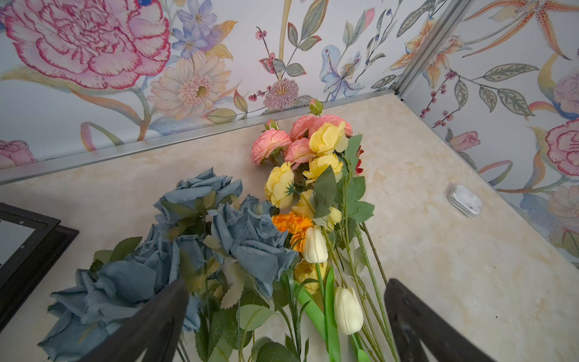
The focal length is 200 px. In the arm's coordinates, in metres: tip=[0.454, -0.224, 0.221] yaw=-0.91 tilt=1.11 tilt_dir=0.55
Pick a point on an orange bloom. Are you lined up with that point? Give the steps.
Orange bloom: pixel (292, 223)
Where the gripper would land, going straight down: (260, 312)
Gap right in the picture ≈ 0.036 m
Gap up in the picture ≈ 0.091 m
Picture right, in the arm's axes = (cos(yaw), sin(yaw)) = (cos(-0.91), sin(-0.91)) = (0.614, -0.790)
Picture up, in the arm's axes = (-sin(yaw), cos(yaw)) = (0.790, 0.614)
Move = gap right * picture right + gap up * picture up = 0.036 * (0.614, -0.790) + 0.091 * (0.790, 0.614) = (0.094, 0.027) m
New position = tip + move = (0.454, -0.224) + (0.094, 0.027) = (0.548, -0.197) m
Distance to move = sqrt(0.094^2 + 0.027^2) = 0.098 m
Lined up (within 0.02 m)? 0.098 >= 0.02, so no
